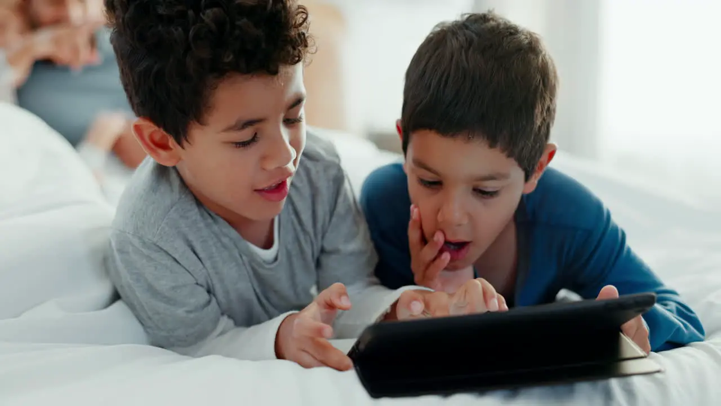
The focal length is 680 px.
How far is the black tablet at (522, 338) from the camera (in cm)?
67.3
